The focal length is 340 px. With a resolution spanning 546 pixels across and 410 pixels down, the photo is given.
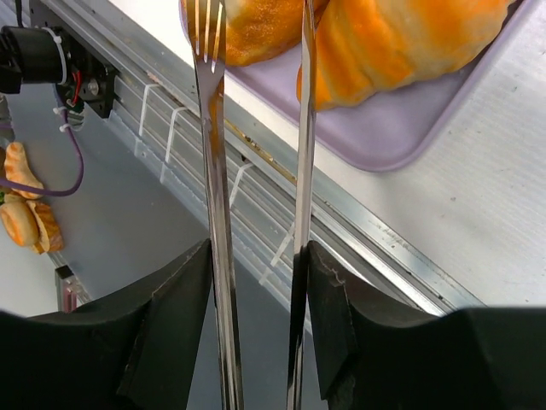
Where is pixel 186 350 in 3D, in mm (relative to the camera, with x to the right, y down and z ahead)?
(-27, 44, 105)

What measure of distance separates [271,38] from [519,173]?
0.150 metres

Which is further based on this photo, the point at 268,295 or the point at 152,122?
the point at 152,122

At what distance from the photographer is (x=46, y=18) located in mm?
438

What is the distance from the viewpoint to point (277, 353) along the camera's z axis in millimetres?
347

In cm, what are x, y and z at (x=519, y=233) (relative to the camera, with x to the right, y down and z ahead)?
(13.2, 1.3, 17.8)

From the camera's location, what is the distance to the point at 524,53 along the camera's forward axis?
15.5 centimetres

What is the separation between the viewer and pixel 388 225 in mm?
225

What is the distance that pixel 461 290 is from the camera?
0.212 metres

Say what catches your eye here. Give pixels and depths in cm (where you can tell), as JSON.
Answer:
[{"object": "flat blade", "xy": [304, 129]}, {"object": "rounder roll", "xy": [256, 25], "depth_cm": 18.0}, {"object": "forked blade", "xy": [208, 129], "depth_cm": 13.2}, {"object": "croissant", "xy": [401, 42], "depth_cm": 14.5}]

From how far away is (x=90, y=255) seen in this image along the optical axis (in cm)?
61.0

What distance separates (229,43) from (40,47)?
32.4 cm

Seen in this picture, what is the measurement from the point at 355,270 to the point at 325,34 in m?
0.163

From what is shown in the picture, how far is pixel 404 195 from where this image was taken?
21.0 centimetres

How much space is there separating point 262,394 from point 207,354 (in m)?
0.092

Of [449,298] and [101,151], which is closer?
[449,298]

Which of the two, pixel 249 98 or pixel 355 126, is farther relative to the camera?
pixel 249 98

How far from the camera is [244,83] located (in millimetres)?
251
